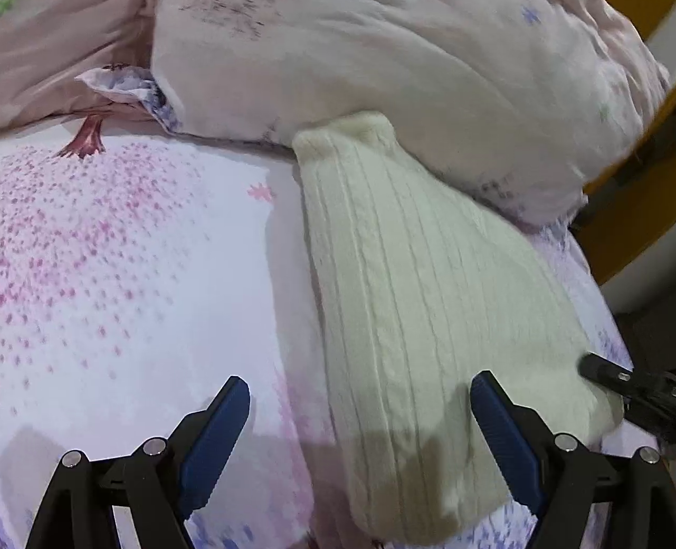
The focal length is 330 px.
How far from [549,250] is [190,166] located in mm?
462

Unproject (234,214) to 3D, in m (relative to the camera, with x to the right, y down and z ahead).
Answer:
(-0.062, -0.036, 0.186)

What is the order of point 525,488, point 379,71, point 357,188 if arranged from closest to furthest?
point 525,488 < point 357,188 < point 379,71

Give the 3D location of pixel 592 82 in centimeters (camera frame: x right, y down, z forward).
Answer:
(22.6, -18.1, 18.8)

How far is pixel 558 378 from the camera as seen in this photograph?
0.164 metres

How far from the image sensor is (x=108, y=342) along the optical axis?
113mm

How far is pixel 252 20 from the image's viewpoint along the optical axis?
151 mm

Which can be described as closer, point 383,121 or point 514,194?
point 383,121

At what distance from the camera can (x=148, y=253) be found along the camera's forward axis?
0.145 m

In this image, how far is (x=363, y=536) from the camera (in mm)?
114

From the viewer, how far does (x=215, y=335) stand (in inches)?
5.45

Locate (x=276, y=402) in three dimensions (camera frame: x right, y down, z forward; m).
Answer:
(-0.027, 0.055, 0.132)

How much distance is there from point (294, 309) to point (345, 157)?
3.47 inches

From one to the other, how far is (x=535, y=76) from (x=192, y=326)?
0.937ft

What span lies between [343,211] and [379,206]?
0.062ft

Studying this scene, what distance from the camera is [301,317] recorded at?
6.44 inches

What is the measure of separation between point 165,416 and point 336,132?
197mm

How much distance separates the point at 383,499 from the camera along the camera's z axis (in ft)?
0.320

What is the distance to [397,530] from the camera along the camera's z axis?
9.3cm

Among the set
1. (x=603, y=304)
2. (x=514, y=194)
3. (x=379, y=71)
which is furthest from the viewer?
(x=603, y=304)

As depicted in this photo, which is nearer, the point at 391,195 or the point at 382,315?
the point at 382,315

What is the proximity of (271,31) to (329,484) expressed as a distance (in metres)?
0.246

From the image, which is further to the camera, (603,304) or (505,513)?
(603,304)
